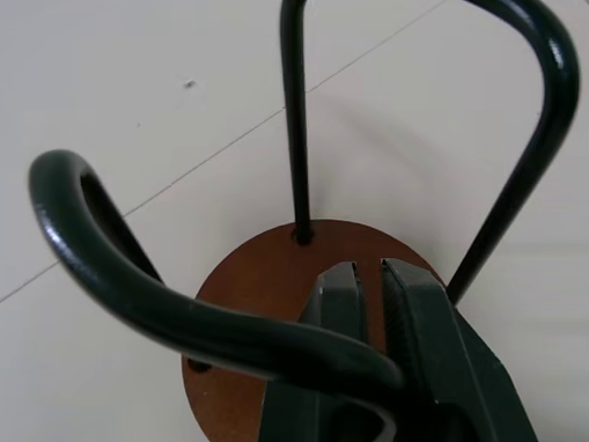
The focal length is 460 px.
Prompt: Between the spot at (293, 57) and the spot at (296, 133), which is nearer the lens?
a. the spot at (296, 133)
b. the spot at (293, 57)
Response: b

Prompt: Give me the range from the camera to the spot at (391, 424).
a. 0.029 m
b. 0.014 m
c. 0.135 m
d. 0.063 m
Response: d

Prompt: Where along the depth axis is the spot at (459, 360), counting from the camera?
a. 0.063 m
b. 0.034 m
Response: a

Prompt: What's the difference between how far the spot at (167, 198) is and how far the spot at (537, 167) is from the camera?
a. 0.160 m
b. 0.096 m
Response: a

Prompt: What's the z-distance of the spot at (461, 334) from the camera?
a. 0.127 m
b. 0.066 m
Response: b

